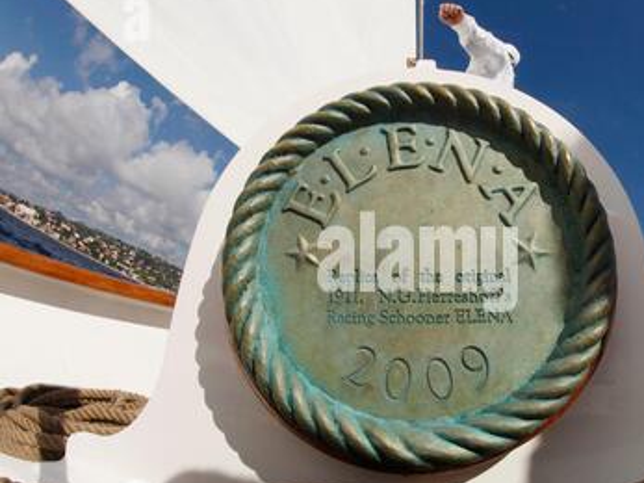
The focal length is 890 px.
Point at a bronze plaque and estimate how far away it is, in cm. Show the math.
Position in the image: (420, 277)
Edges: (227, 285), (613, 270)
Size in pixels = sqrt((613 - 227)^2 + (285 - 270)^2) = 386 px
Actual size: about 36.0 cm
Depth = focal length * actual size / size in pixels = 890 * 36.0 / 386 = 83.0 cm
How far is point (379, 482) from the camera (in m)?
0.815
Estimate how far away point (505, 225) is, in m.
0.840
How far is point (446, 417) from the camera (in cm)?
80.0
